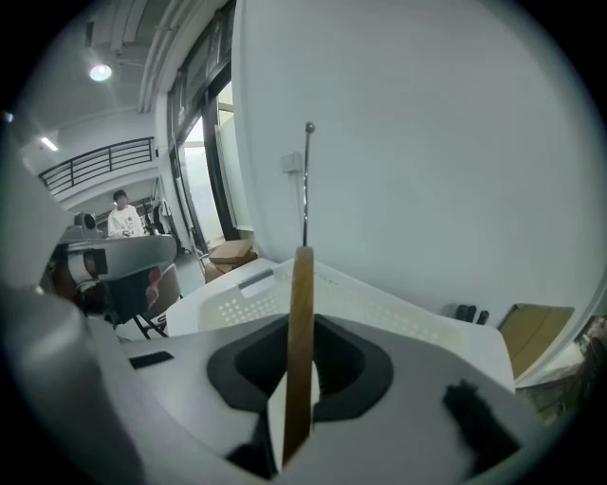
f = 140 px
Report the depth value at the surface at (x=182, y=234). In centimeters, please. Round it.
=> 288 centimeters.
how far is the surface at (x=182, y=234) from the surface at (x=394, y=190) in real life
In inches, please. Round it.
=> 161 inches.
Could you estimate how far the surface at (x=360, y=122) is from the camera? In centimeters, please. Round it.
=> 38 centimeters.
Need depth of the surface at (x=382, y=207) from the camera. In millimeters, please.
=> 461 millimeters.
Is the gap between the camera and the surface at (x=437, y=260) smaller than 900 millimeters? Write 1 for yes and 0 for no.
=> 1
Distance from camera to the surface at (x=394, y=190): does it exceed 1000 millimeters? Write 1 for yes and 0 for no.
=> 0
